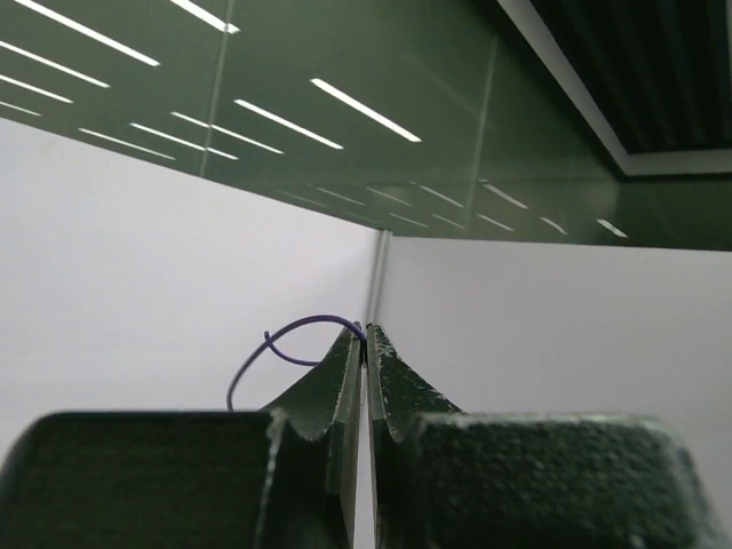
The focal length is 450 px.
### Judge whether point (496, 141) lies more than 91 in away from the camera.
No.

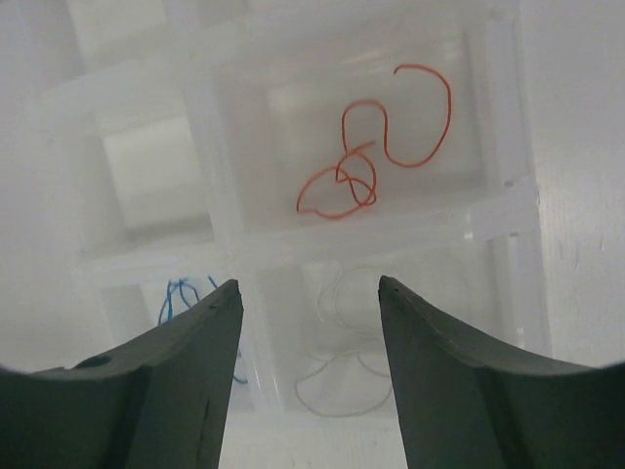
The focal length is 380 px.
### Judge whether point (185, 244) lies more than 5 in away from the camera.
Yes.

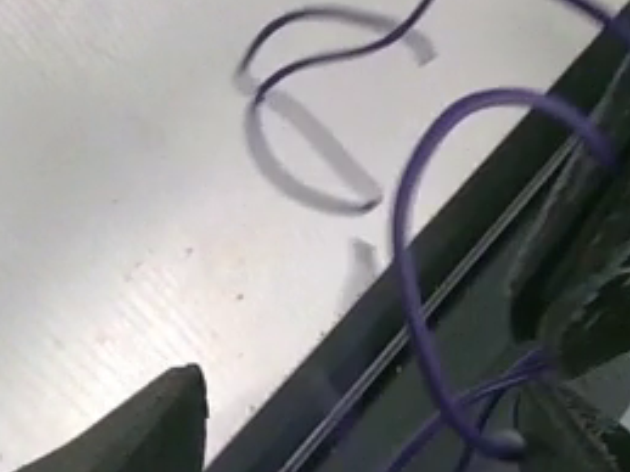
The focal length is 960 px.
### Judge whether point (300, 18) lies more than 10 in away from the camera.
Yes.

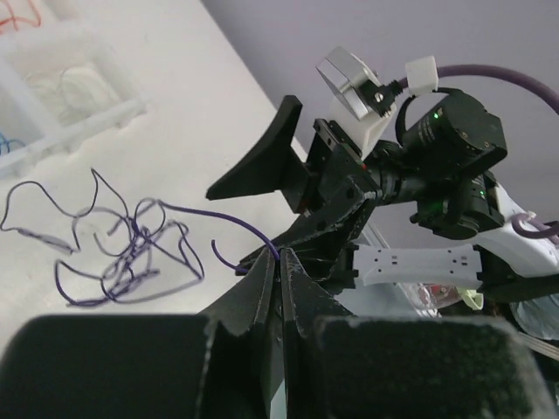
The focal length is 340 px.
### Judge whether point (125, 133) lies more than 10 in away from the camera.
Yes.

